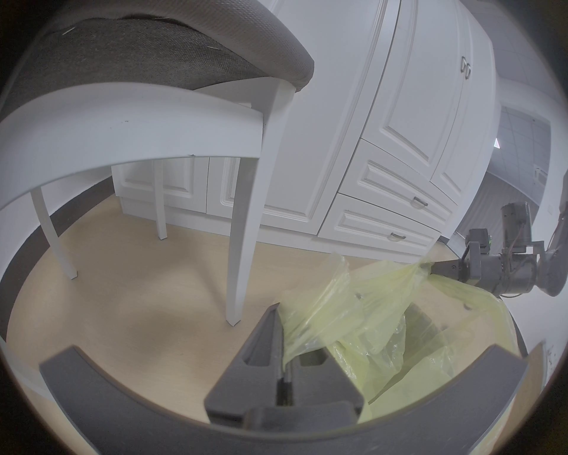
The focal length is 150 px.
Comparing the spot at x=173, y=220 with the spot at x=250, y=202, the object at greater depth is the spot at x=173, y=220.
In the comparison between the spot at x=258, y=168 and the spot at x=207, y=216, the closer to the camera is the spot at x=258, y=168.
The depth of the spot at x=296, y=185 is 45.5 centimeters.
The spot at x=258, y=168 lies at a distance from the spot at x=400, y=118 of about 52.8 centimeters.
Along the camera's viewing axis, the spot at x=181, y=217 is 48.7 centimeters out.
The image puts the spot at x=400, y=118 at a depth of 34.3 centimeters.
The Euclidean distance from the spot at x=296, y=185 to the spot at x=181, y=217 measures 41.6 centimeters.
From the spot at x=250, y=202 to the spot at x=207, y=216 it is 41.9 centimeters.
